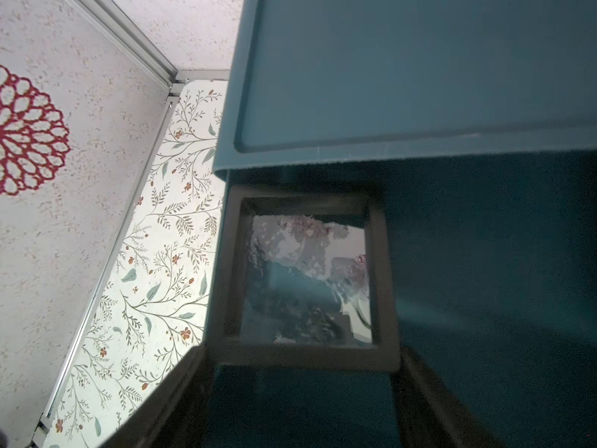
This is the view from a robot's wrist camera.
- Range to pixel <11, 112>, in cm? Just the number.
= 36.4
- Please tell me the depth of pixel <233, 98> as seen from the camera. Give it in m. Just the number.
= 0.120
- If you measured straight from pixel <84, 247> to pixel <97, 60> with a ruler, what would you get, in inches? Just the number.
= 12.6
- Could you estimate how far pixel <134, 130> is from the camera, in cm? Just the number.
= 51.6
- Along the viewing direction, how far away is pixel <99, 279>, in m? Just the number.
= 0.475
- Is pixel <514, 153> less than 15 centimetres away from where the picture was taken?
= Yep
